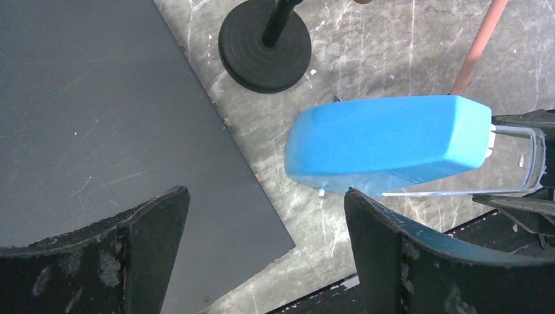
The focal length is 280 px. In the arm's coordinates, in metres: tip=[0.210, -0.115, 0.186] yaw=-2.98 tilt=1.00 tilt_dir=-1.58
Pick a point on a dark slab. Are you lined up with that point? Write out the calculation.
Dark slab: at (114, 135)
Where the gripper would land if lowered straight down: (237, 188)
Offset right in the image ≈ -0.113 m
Offset up in the image ≈ 0.046 m
Image right, in the arm's axes = (cos(yaw), sin(yaw)) = (cos(-2.98), sin(-2.98)) = (-0.987, -0.161)
Image up, in the arm's axes = (-sin(yaw), cos(yaw)) = (0.161, -0.987)
Move = offset right · image right + offset up · image up = -0.113 · (-0.987, -0.161) + 0.046 · (0.161, -0.987) = (0.119, -0.027) m
Target = tip + move = (0.210, -0.115) + (0.119, -0.027) = (0.329, -0.142) m
Length of the move = √(0.119² + (-0.027)²) = 0.122 m
Lined up (within 0.02 m)? 0.122 ≥ 0.02, so no
